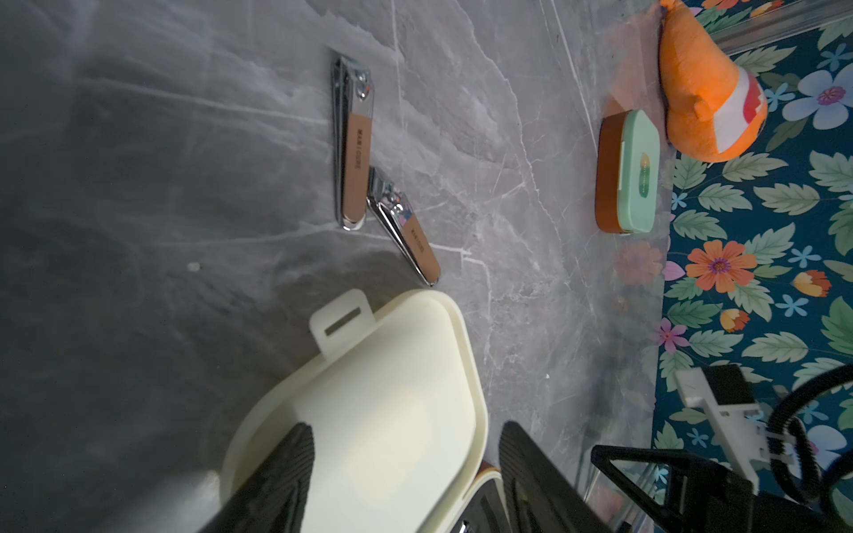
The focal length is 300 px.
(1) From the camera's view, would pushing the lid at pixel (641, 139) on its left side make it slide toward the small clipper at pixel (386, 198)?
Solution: no
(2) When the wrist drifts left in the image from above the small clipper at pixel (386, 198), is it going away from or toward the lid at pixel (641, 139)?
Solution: away from
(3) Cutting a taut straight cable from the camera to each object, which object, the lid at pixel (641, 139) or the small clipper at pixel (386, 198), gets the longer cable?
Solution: the lid
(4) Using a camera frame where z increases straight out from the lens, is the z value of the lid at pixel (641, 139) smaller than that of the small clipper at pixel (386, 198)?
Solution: no
